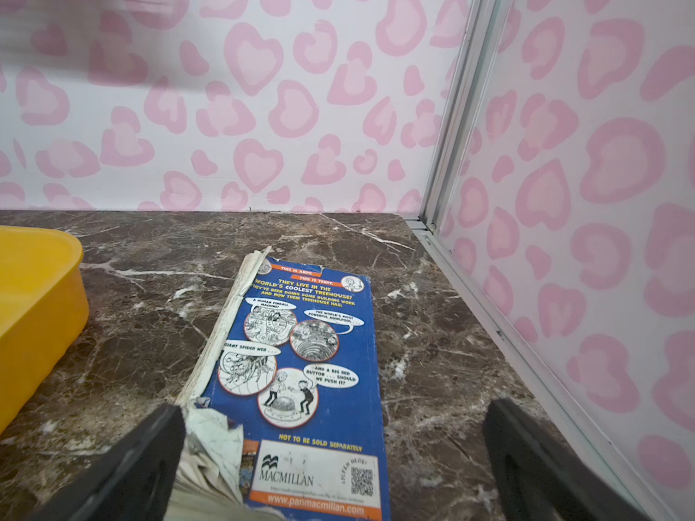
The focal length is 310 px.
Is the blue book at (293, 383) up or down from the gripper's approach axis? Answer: Go down.
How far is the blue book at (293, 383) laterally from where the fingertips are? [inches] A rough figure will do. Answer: I'd say 1 in to the left.
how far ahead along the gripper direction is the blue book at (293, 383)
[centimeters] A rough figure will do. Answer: Looks like 8 cm.
